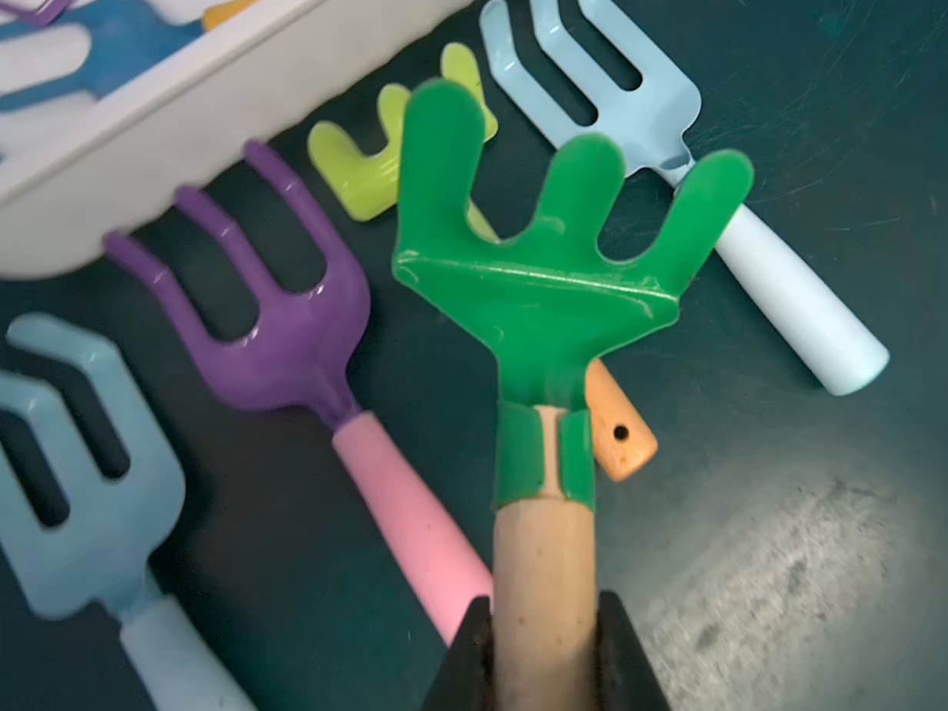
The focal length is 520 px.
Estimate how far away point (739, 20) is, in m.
0.24
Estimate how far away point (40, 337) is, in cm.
20.4
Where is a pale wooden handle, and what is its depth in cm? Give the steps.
Position in the image: (546, 595)
Opposite edges: (494, 569), (594, 568)
Size in pixels = √((594 − 494)² + (569 − 568)²) = 100 px
Real size ≈ 1.6 cm
Distance = focal length × real size / size in pixels = 520 × 1.6 / 100 = 8.3 cm
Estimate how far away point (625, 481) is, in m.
0.20
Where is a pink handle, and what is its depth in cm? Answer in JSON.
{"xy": [448, 576], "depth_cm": 17.8}
